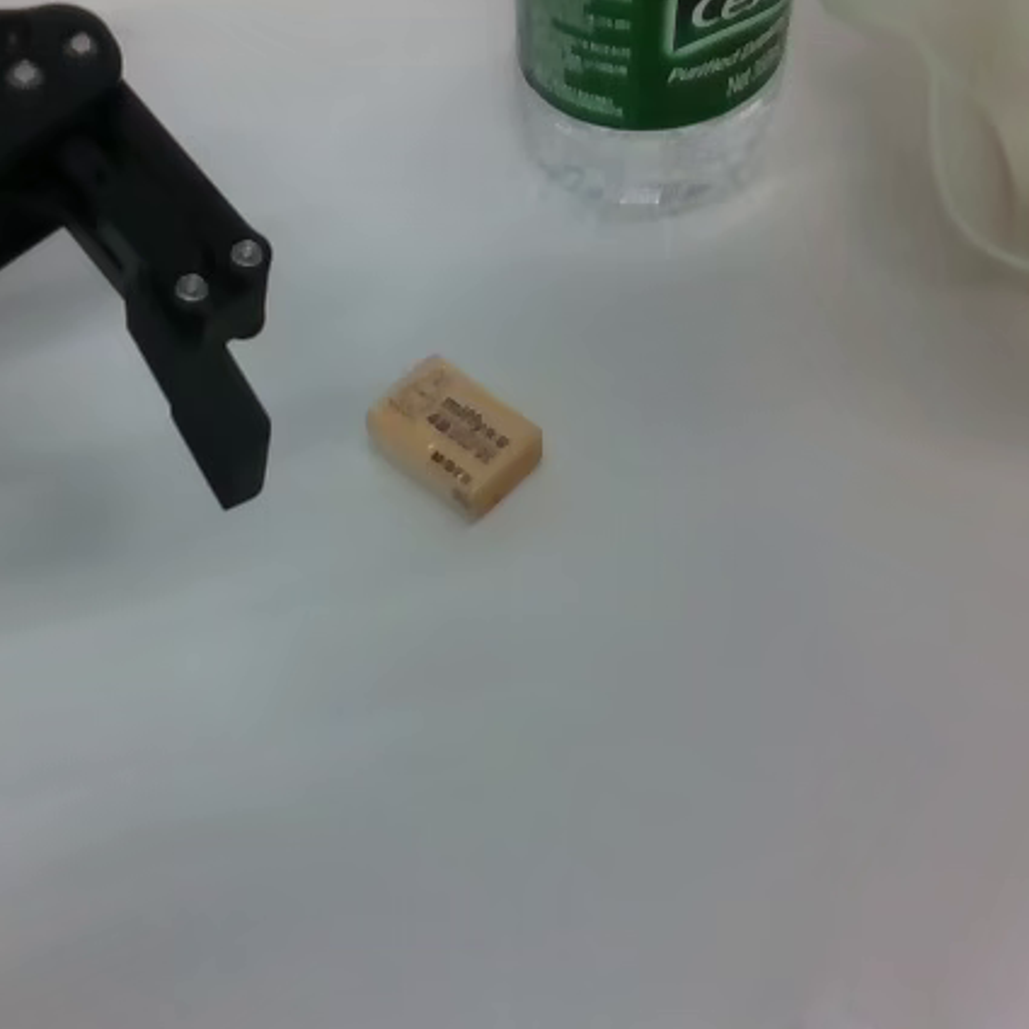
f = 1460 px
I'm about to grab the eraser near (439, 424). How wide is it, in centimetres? Approximately 2.4 cm.
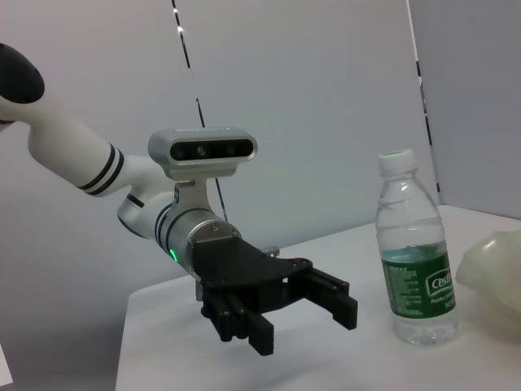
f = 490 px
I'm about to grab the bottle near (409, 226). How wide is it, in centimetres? Approximately 5.8 cm.
